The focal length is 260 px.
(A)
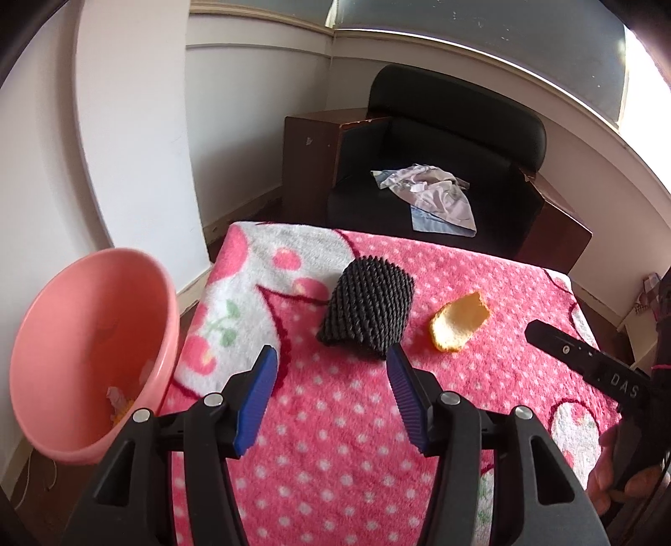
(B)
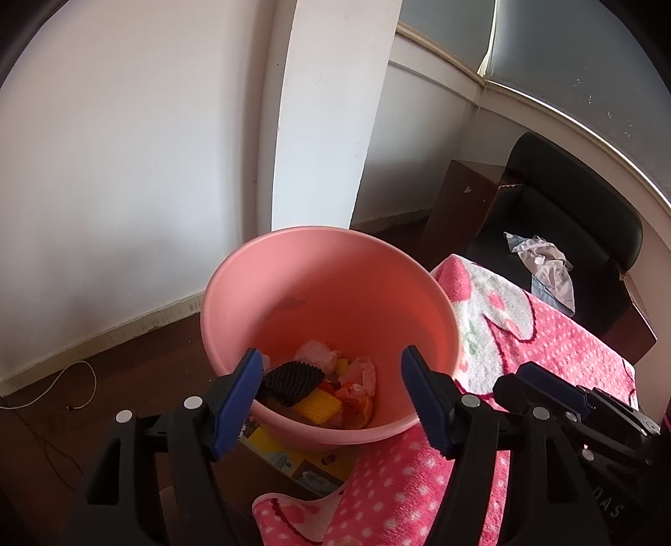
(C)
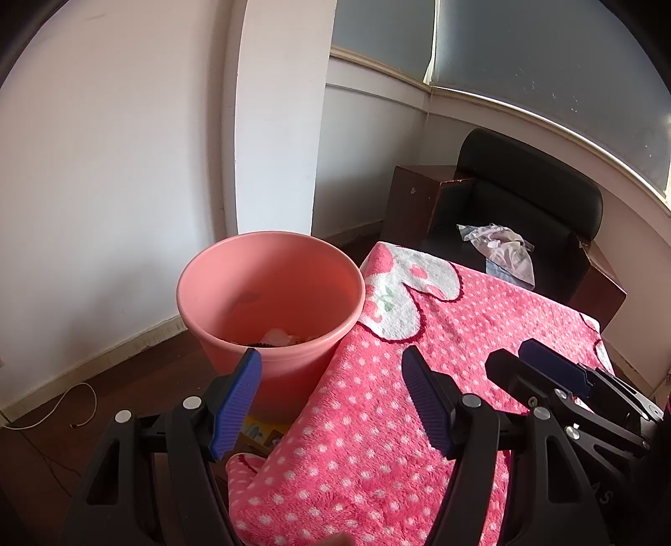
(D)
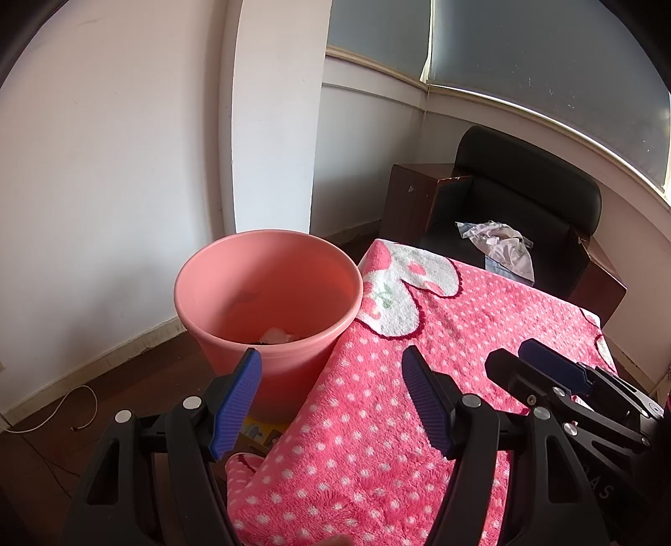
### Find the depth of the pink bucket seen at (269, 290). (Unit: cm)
43 cm

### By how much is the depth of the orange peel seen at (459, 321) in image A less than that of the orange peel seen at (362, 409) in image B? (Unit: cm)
8 cm

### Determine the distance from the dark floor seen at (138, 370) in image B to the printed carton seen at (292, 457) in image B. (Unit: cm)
60 cm

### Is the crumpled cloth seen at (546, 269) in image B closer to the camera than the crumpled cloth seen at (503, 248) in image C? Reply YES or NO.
YES

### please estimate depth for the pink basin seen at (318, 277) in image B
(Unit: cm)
33 cm

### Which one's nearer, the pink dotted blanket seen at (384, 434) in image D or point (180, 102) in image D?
the pink dotted blanket seen at (384, 434) in image D

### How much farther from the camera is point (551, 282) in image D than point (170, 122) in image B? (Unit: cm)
29 cm

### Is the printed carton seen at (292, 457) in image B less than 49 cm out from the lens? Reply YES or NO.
YES

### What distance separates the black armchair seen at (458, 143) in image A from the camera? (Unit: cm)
85 cm

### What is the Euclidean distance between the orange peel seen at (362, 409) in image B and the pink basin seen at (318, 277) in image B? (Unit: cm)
18 cm

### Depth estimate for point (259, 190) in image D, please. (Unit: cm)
67 cm

